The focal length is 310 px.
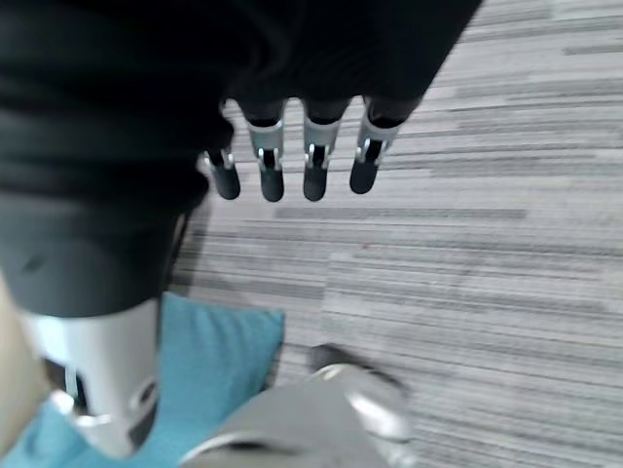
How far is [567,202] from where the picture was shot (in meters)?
0.515

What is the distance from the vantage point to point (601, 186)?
19.85 inches

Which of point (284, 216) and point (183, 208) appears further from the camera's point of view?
point (284, 216)

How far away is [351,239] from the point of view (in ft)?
2.031

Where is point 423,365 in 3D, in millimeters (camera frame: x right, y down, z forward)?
(210, 192, 510)

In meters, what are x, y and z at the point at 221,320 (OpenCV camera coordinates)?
(-0.131, 0.124, 0.535)

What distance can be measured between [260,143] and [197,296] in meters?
0.609

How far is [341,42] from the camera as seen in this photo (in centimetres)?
6.4

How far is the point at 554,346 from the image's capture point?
462 mm

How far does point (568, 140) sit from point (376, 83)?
0.671 m

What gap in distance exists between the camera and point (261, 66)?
0.206 ft

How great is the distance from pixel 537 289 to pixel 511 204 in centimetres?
15.2

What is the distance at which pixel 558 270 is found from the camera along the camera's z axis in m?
0.490

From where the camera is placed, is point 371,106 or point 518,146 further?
point 518,146

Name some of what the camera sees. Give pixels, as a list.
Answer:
- cushion (209, 351)

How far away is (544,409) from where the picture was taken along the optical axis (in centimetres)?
44.4

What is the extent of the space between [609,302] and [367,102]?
0.579 meters

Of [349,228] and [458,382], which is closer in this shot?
[458,382]
